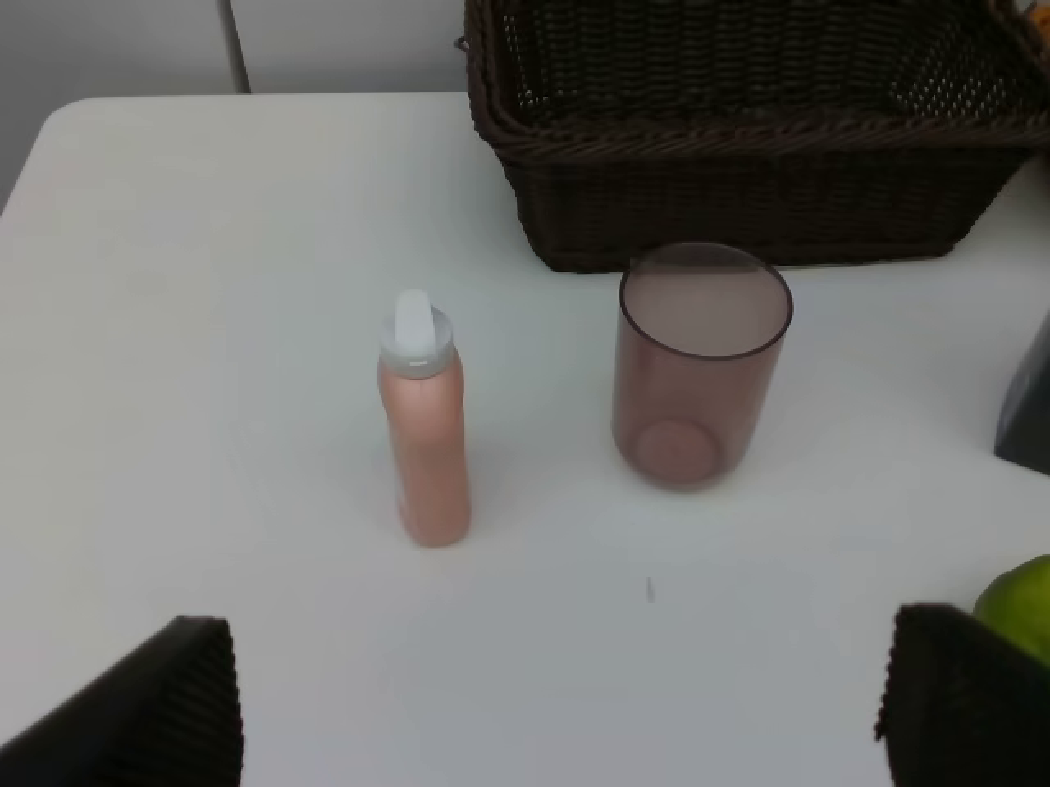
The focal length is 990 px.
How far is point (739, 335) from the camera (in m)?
0.434
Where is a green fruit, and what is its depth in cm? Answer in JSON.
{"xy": [1021, 605], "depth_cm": 36.4}
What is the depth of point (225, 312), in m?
0.537
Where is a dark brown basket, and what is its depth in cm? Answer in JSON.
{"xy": [739, 197], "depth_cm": 50.3}
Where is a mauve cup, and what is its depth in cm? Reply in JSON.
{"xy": [698, 363], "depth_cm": 38.2}
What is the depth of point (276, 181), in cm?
61.0
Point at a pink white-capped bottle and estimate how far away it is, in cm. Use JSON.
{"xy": [424, 430], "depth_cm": 38.2}
